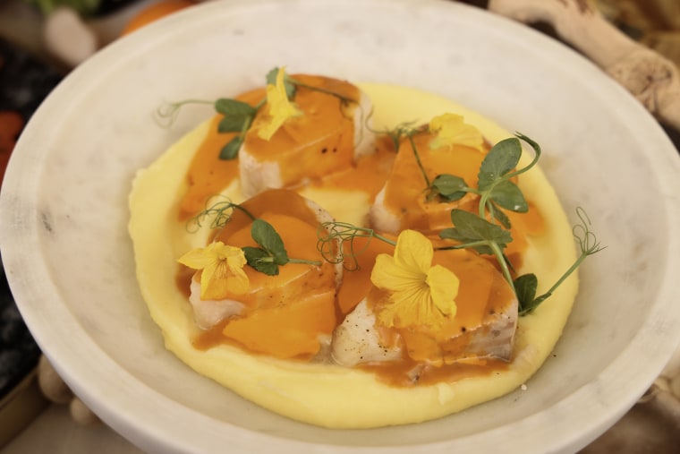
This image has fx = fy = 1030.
Input: Work out how far the yellow puree is from the camera's viewpoint. Tell me briefly.
Output: Maybe 377mm.
Input: What's the distance from my viewpoint to the flower petal @ x=277, y=107? Tell me briefly.
Output: Depth: 417mm.
Input: Work out whether pixel x=374, y=242 or pixel x=212, y=39 is the more distant one. Answer in a sentence.
Output: Pixel x=212, y=39 sits farther back.
Input: Give the 3D distance separating the flower petal @ x=277, y=107 and the yellow puree @ x=333, y=381. Answer in a sentence.
Output: My estimate is 115mm.
Input: Say the depth of the yellow edible flower @ x=414, y=284. Answer in a sentence.
Output: It's about 357mm away.
Input: what depth is the green leaf @ x=475, y=232 at
Tell me briefly.
Output: 378mm from the camera.
